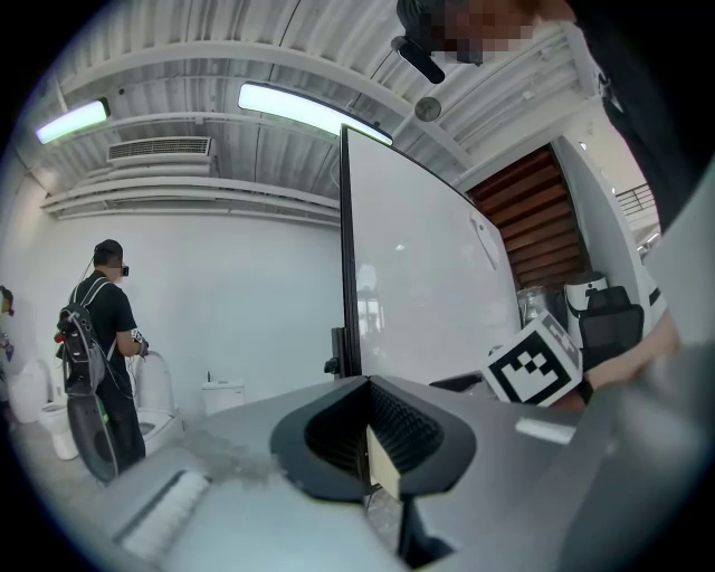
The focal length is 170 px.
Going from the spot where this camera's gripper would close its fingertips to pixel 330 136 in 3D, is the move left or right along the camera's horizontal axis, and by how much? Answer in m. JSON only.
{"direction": "left", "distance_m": 0.262}

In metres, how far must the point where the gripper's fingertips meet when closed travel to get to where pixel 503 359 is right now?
0.117

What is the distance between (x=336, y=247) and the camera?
7.119 ft

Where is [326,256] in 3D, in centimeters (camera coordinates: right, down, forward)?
(-42.9, -39.6, 205.4)

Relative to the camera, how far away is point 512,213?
6.101ft

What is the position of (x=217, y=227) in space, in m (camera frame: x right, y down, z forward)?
(-1.556, -0.659, 1.440)

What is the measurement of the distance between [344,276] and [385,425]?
0.221m

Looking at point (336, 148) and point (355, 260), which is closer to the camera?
point (355, 260)

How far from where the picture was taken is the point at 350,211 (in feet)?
1.013

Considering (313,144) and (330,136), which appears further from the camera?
(313,144)

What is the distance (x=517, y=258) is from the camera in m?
2.328

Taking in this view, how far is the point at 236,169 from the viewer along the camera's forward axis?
1.358 meters

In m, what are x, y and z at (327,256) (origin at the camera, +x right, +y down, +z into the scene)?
(-0.417, -0.398, 2.065)

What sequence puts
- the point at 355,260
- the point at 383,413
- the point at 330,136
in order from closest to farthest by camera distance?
the point at 383,413, the point at 355,260, the point at 330,136

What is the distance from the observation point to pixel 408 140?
4.284 feet

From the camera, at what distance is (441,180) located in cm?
59.7

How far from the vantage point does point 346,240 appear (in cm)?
29.0

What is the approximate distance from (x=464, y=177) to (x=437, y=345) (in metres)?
2.065

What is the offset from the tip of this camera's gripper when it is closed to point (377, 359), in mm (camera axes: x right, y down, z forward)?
(19, 66, 160)

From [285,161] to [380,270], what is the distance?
6.359ft

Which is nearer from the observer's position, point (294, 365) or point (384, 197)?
point (384, 197)

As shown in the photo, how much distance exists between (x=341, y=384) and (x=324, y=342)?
5.931 ft

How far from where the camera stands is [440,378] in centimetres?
34.1

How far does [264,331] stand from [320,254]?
3.565 ft

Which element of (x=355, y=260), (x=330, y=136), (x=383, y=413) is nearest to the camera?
(x=383, y=413)

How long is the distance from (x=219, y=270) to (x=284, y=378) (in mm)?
1240

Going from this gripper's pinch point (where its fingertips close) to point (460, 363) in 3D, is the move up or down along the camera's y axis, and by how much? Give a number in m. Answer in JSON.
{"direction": "down", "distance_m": 0.150}
